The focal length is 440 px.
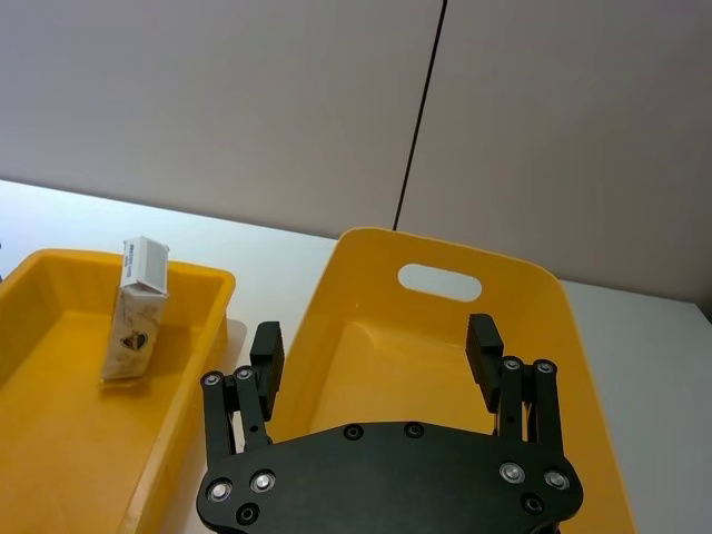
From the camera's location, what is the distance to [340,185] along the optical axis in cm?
53.7

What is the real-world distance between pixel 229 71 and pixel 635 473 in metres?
0.559

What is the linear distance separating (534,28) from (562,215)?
212 mm

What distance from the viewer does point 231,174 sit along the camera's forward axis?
0.544 m

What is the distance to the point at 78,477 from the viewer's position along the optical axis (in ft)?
1.021

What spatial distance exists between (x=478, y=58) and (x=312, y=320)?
0.299 m

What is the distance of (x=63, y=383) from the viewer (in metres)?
0.364

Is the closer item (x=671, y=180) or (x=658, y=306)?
(x=671, y=180)

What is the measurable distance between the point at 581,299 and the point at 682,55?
286 mm

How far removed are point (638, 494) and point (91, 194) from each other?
27.34 inches

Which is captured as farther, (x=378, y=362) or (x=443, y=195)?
(x=443, y=195)

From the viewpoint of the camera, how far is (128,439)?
33.8 centimetres

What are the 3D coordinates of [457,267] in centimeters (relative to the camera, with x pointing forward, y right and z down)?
(40.8, 9.3, 0.1)

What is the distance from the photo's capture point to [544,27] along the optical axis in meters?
0.392

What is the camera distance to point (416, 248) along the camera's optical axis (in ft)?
1.318

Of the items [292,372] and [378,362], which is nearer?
[292,372]

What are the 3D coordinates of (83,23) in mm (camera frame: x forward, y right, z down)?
(449, -284, -251)

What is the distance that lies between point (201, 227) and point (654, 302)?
59.8cm

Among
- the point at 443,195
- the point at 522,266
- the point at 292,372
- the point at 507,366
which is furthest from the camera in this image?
the point at 443,195

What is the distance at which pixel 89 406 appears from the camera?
35.2cm

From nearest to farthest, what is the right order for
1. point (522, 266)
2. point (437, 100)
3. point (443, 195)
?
point (522, 266), point (437, 100), point (443, 195)

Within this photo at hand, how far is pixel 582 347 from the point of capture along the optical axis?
1.070ft

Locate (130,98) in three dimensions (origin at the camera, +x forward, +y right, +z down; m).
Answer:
(0.494, -0.259, -0.191)
